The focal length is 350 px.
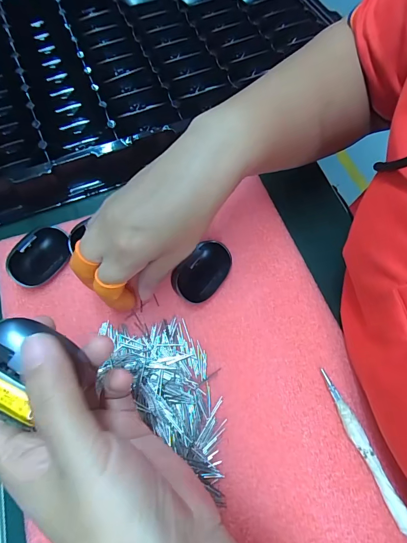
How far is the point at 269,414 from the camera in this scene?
0.262 meters

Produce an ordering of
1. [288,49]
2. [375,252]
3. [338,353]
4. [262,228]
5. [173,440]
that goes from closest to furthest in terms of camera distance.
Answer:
[375,252] → [173,440] → [338,353] → [262,228] → [288,49]

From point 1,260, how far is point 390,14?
368mm

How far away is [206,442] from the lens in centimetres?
25.3

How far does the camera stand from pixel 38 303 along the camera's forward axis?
30.5cm

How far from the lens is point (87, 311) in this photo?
11.85 inches

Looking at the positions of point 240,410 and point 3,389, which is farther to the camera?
point 240,410

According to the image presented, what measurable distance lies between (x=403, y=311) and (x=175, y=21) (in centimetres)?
43.7

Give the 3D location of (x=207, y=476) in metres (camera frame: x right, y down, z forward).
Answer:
(0.003, 0.143, 0.244)

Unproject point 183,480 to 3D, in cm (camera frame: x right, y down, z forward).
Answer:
(-1.0, 10.3, 17.4)

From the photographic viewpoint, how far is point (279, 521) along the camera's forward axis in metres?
0.234

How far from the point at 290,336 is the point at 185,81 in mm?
299

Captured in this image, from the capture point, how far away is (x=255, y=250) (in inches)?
12.78

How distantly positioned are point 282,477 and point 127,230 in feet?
0.656

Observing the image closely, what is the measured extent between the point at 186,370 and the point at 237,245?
4.83 inches

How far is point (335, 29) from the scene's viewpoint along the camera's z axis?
0.301 metres

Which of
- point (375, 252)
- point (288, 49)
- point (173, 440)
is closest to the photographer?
point (375, 252)

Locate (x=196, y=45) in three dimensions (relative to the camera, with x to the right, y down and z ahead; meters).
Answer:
(-0.008, -0.270, 0.420)

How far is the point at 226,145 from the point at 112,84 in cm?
23.6

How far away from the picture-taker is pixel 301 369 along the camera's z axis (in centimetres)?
27.6

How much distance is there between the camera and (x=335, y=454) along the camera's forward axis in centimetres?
25.0

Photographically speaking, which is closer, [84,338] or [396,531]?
[396,531]

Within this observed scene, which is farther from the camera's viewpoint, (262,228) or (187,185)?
(262,228)
